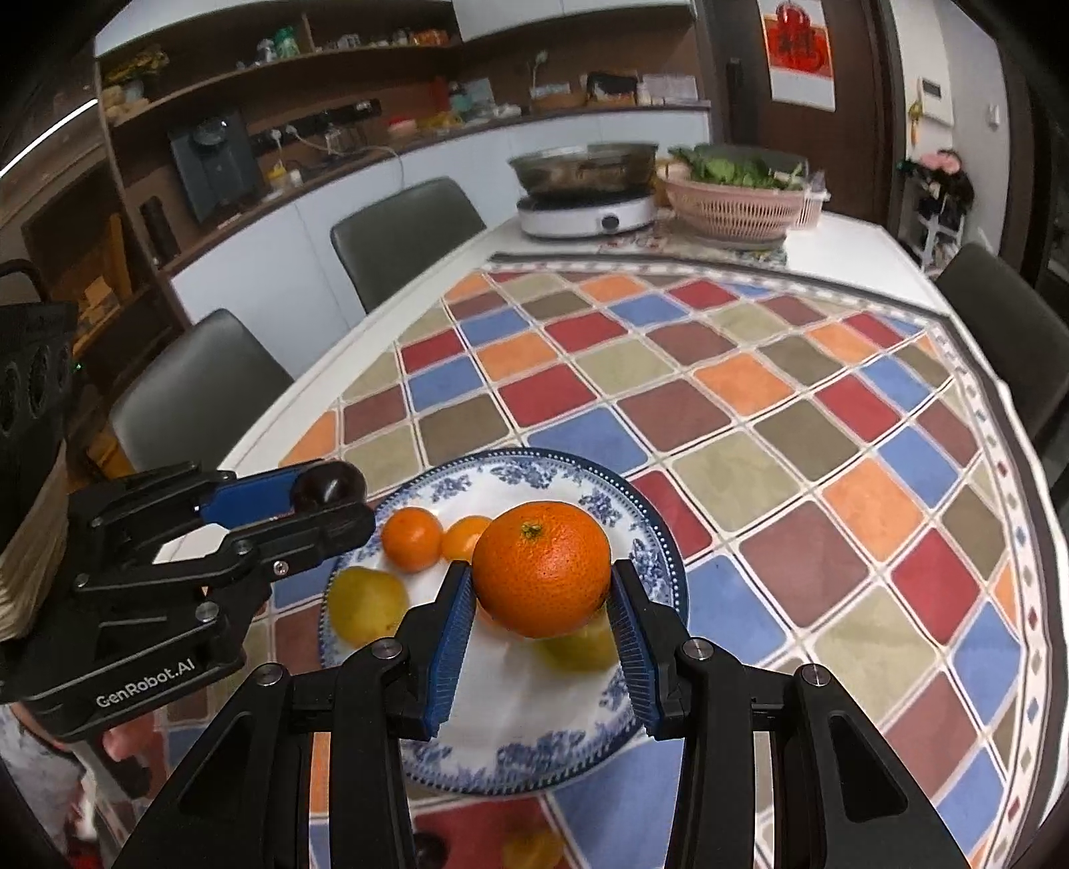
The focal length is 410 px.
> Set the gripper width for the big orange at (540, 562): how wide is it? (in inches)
1.5 in
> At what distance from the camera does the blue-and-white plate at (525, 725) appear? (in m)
0.172 m
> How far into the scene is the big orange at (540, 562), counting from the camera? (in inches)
4.0 in
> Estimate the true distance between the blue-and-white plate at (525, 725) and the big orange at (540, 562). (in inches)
4.9 in
